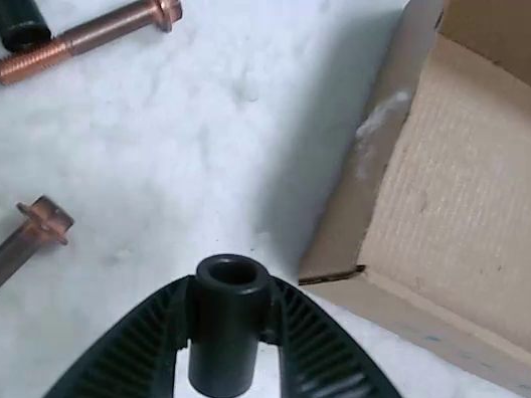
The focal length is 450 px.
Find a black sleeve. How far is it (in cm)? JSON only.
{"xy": [228, 324], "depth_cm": 11.6}
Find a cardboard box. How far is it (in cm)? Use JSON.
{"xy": [472, 201], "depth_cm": 19.9}
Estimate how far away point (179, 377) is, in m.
0.16
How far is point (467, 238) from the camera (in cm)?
19.4
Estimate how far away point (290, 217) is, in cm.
18.2
